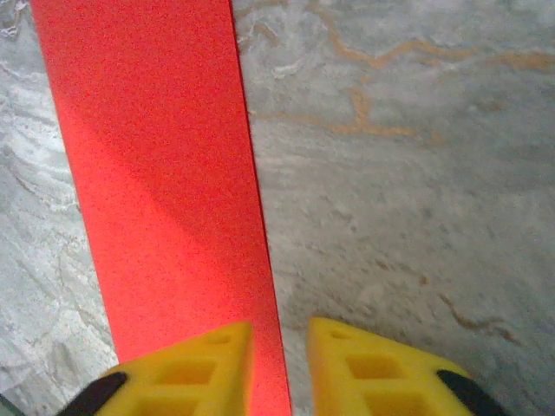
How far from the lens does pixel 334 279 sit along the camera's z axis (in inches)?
3.44

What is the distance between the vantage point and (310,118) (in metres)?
0.082

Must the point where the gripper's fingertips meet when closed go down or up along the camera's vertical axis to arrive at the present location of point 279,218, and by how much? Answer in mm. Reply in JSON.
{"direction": "up", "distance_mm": 33}

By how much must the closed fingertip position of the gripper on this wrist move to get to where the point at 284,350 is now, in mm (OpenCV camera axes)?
(1, 8, 8)

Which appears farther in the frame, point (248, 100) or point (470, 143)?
point (248, 100)

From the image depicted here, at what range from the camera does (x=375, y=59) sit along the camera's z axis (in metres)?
0.072

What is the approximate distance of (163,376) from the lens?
6.9cm

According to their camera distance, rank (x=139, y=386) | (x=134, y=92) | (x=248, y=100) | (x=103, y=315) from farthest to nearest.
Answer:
1. (x=103, y=315)
2. (x=134, y=92)
3. (x=248, y=100)
4. (x=139, y=386)

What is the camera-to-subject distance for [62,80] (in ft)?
0.460

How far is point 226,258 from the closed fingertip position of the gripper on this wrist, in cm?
2.9

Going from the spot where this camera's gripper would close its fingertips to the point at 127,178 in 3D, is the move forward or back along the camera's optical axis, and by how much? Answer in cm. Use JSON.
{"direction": "forward", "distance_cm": 3.0}

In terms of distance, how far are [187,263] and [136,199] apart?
0.031 metres

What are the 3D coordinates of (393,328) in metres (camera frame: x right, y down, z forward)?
(0.028, 0.029, 0.081)

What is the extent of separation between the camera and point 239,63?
0.091 m

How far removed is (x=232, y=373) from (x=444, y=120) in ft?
0.214

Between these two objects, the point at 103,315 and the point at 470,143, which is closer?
the point at 470,143

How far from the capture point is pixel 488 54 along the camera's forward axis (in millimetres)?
61

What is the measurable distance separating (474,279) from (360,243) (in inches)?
0.98

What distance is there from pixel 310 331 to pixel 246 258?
28mm

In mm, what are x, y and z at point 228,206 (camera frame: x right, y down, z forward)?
(-15, -1, 102)

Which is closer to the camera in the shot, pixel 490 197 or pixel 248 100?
pixel 490 197

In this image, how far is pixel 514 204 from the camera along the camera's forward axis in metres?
0.063

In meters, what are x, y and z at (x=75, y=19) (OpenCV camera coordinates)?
(-0.073, -0.068, 0.120)

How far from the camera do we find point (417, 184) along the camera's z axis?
0.072 metres

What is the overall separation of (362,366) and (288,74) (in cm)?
7.0

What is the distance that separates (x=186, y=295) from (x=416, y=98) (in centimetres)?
9.8

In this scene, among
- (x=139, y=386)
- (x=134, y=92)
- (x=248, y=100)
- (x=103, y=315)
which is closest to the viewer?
(x=139, y=386)
